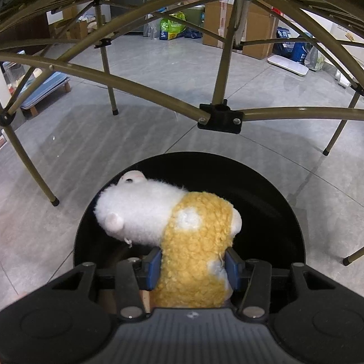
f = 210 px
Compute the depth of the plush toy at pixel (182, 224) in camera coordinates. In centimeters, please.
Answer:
13.5 cm
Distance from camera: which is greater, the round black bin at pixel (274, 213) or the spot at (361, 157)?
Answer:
The spot at (361, 157)
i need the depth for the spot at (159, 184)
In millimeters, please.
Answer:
160 mm
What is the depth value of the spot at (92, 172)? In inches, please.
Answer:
23.1 in
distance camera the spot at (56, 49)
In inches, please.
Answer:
77.5 in
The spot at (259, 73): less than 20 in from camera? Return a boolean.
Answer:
False
